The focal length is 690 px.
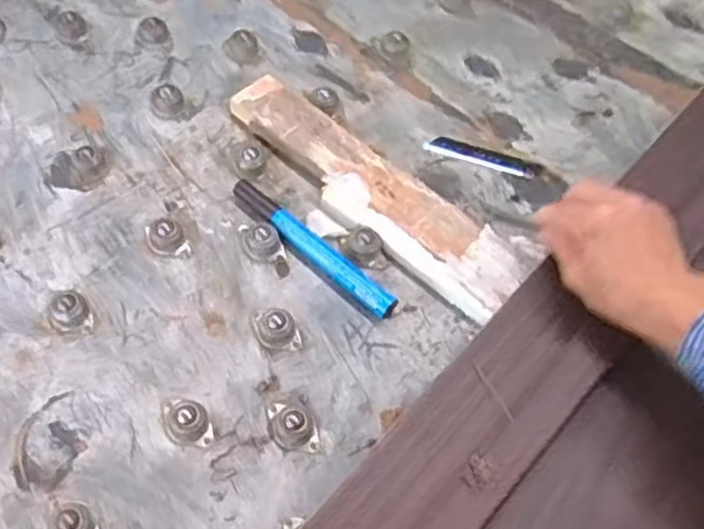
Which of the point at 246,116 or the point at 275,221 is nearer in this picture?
the point at 275,221

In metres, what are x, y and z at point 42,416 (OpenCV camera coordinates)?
(-0.218, 0.107, 0.467)

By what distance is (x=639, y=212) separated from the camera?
468 millimetres

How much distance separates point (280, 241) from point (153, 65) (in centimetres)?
23.1

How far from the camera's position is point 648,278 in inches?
17.93

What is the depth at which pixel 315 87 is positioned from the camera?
659 mm

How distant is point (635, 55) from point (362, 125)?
11.43 inches

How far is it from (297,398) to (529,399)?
15.9 cm

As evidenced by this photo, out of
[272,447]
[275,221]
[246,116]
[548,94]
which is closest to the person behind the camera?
[272,447]

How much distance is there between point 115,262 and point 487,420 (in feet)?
1.008

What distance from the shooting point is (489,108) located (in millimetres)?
666

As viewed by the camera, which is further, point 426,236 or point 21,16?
point 21,16

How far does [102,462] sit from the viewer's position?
454 millimetres

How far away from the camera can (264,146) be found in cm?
61.2

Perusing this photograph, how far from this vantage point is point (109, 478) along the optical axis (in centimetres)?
44.9

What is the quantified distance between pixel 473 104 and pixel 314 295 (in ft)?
0.828

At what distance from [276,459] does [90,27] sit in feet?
1.506

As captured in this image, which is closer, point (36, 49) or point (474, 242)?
point (474, 242)

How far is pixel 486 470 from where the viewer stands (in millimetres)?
423

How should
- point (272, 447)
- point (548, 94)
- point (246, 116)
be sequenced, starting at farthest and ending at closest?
point (548, 94), point (246, 116), point (272, 447)

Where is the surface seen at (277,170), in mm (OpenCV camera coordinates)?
(-64, -79, 601)

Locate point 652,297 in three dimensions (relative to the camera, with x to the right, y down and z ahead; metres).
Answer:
(0.187, 0.022, 0.449)

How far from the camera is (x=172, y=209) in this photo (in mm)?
572
